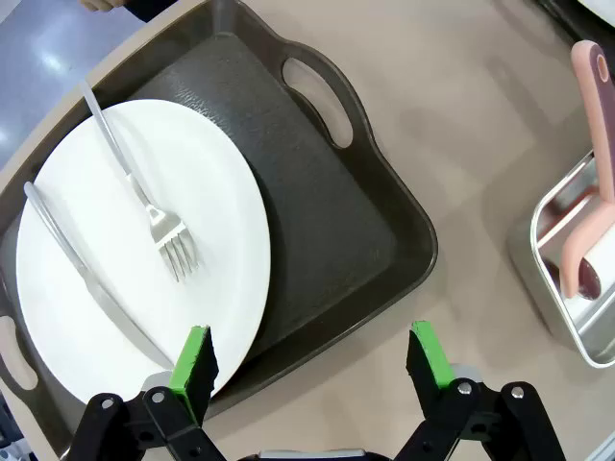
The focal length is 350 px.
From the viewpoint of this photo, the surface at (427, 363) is 110 millimeters away.
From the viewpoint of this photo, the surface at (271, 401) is 233 millimeters away.
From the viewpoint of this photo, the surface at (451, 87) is 243 millimeters away.
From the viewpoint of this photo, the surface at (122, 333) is 236 millimeters away.
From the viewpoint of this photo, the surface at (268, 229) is 244 millimeters away.
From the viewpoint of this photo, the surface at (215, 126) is 235 millimeters away.
